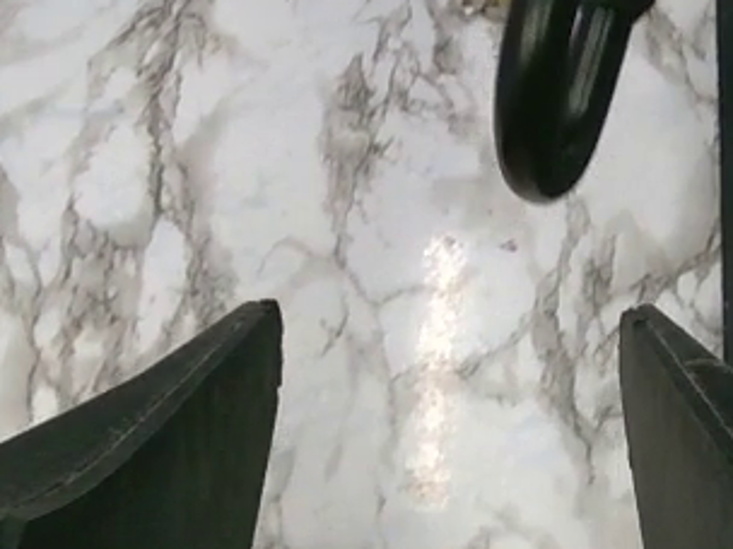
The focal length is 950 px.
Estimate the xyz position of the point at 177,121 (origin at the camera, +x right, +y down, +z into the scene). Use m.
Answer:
(-0.108, -0.089, 0.558)

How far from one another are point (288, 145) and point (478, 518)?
230 mm

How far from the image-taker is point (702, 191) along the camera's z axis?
0.48 metres

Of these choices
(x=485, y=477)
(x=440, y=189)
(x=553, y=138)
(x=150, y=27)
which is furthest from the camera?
(x=150, y=27)

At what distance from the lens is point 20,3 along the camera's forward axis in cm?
61.5

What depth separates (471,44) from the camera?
21.40 inches

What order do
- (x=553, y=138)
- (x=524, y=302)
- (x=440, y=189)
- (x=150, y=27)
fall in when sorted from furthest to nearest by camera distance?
(x=150, y=27)
(x=440, y=189)
(x=524, y=302)
(x=553, y=138)

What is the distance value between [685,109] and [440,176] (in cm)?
14.2

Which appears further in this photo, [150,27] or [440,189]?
[150,27]

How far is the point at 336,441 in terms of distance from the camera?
464mm

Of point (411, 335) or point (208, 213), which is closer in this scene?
point (411, 335)

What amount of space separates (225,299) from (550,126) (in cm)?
40.5

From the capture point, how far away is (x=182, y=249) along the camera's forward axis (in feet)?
1.71

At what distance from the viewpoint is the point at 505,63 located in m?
0.11

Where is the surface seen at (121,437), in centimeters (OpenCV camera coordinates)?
(-2.4, 1.6, 9.9)

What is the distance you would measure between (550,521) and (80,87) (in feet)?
1.21

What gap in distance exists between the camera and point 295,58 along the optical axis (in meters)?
0.56

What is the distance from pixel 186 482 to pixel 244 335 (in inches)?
1.17

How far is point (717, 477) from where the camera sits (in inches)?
3.36

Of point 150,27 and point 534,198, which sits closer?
point 534,198

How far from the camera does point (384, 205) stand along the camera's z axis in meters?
0.51

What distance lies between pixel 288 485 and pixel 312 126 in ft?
0.66

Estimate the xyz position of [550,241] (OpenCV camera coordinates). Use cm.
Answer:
(9.6, -1.7, 48.5)
